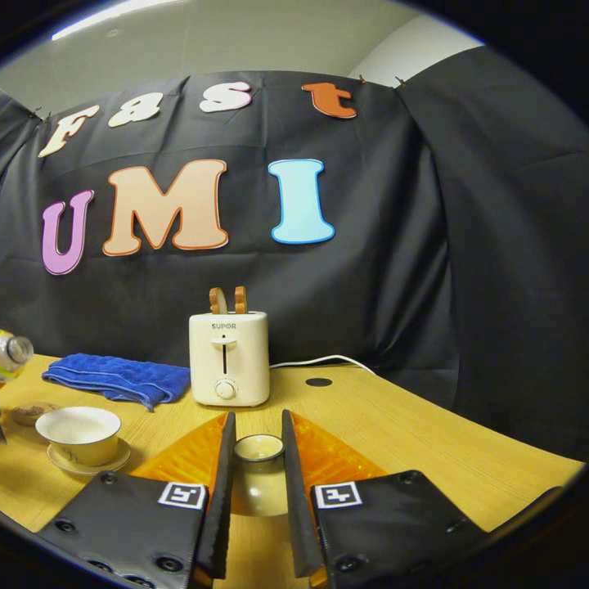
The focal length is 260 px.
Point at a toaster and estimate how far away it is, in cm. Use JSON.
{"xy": [229, 357], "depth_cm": 40.4}
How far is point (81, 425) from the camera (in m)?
0.201
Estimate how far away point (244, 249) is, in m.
0.717
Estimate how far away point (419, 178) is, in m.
0.662
